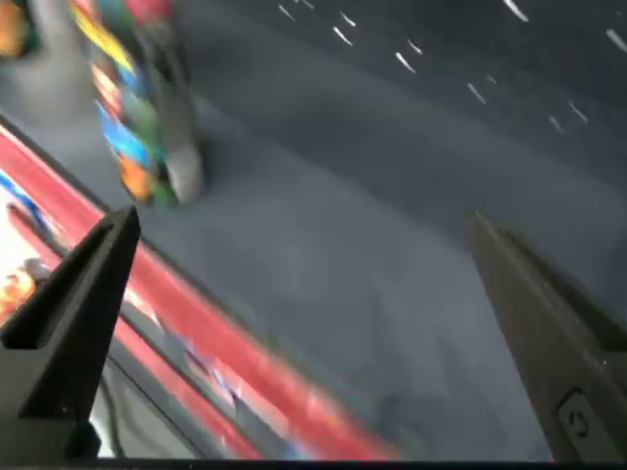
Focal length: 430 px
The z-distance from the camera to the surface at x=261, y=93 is 42.2 centimeters.
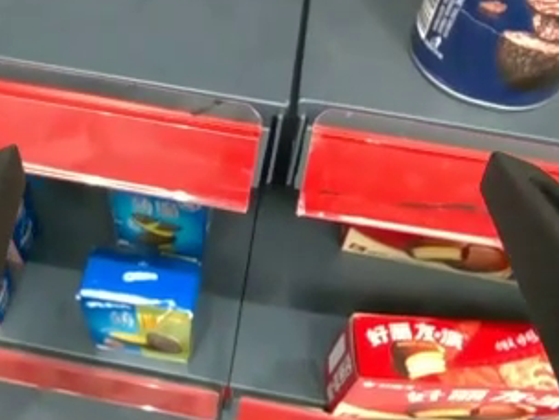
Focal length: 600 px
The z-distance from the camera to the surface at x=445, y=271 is 65.4 centimeters.
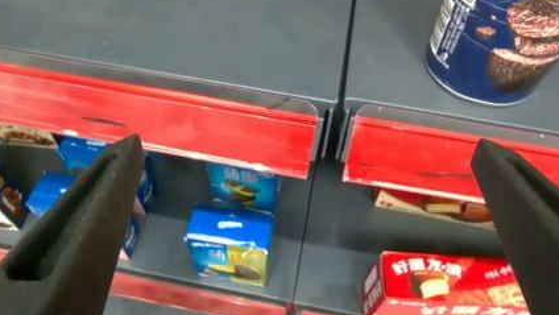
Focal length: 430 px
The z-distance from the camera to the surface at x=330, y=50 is 25.5 centimeters.
